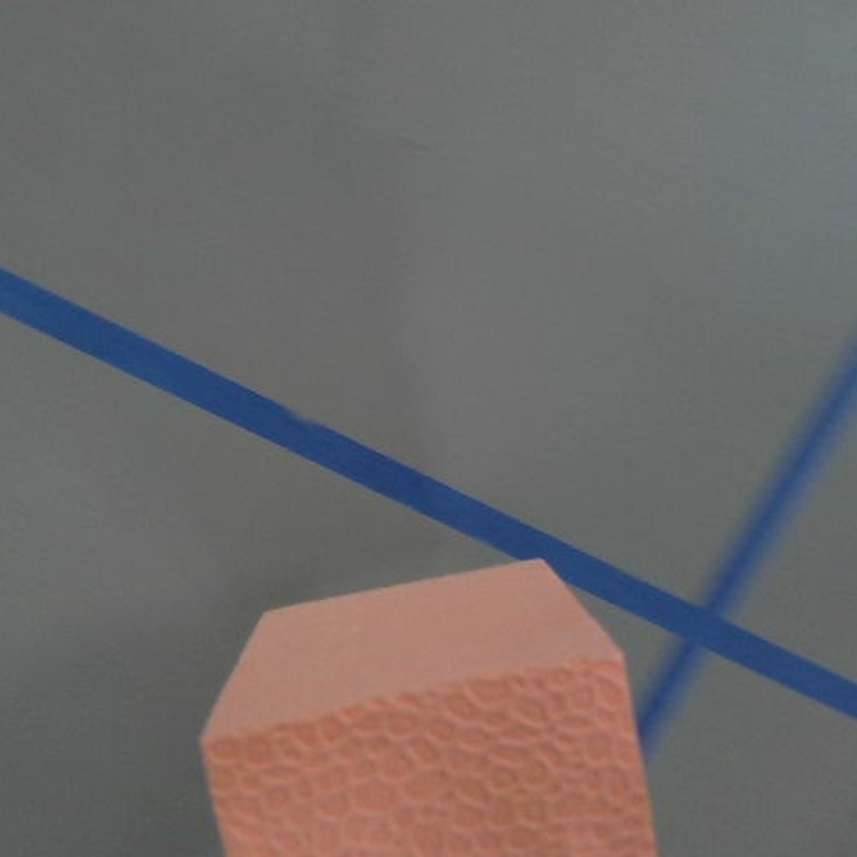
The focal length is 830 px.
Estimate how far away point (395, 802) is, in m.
0.12
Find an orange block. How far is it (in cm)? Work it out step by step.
Pixel: (445, 715)
Edge pixels: (215, 708), (631, 708)
Apparent size = 631 − 215 = 416 px
True size ≈ 6.4 cm
Depth = focal length × true size ÷ apparent size = 830 × 6.4 ÷ 416 = 12.8 cm
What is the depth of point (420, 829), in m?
0.12
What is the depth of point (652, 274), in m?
0.21
